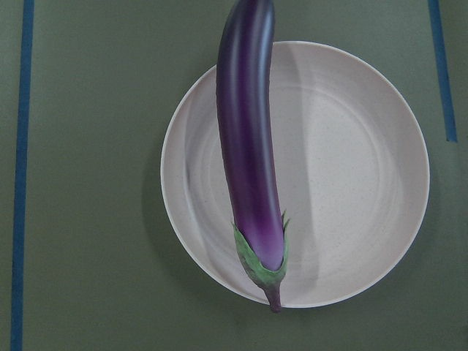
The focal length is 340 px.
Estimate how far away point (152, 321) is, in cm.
29.4
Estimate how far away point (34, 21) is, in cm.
32.7
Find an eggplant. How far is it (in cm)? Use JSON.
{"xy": [244, 56], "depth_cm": 26.0}
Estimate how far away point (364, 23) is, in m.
0.336
